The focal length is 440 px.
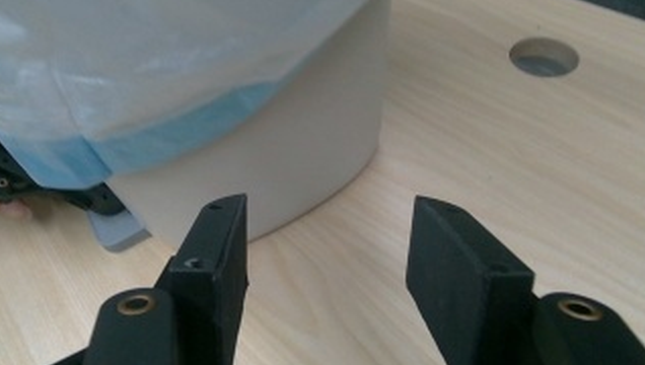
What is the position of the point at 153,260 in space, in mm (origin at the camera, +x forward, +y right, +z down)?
(275, -109, 50)

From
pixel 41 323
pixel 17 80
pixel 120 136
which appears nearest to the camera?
pixel 17 80

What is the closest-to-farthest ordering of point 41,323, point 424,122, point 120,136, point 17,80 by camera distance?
point 17,80 → point 120,136 → point 41,323 → point 424,122

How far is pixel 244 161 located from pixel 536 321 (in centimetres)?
17.0

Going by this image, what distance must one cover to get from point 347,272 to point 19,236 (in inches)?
9.19

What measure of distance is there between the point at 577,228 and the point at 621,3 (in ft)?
5.243

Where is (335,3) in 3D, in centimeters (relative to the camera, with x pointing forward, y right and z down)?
(15.1, 0.4, -6.0)

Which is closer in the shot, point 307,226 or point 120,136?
point 120,136

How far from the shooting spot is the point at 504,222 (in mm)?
274

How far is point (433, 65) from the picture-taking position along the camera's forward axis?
366 millimetres

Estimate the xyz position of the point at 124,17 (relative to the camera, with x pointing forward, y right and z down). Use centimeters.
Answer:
(11.8, -5.5, -4.6)

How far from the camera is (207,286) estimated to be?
7.0 cm

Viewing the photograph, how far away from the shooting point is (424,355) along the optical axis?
0.229m

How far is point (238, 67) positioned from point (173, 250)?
169mm

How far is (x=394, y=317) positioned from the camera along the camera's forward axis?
24.3 centimetres

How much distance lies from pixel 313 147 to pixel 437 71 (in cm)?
16.4

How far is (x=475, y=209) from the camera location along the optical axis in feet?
0.922

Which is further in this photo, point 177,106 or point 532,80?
point 532,80

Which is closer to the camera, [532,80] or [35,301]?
[35,301]

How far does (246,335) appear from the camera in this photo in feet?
0.791

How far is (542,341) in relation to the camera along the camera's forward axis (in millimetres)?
66

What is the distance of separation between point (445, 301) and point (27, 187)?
10.34 inches

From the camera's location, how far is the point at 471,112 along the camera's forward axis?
332 mm
